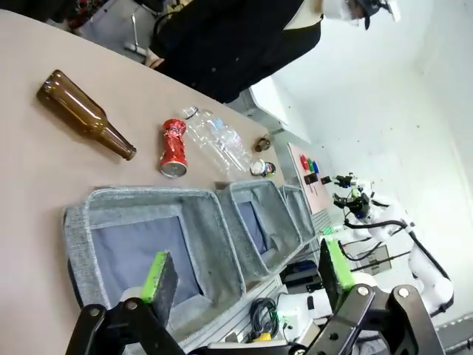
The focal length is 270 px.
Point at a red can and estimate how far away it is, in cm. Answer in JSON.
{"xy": [174, 148], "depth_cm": 52.1}
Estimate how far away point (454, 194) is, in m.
2.446
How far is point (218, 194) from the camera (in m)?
0.581
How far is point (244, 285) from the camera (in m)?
0.481
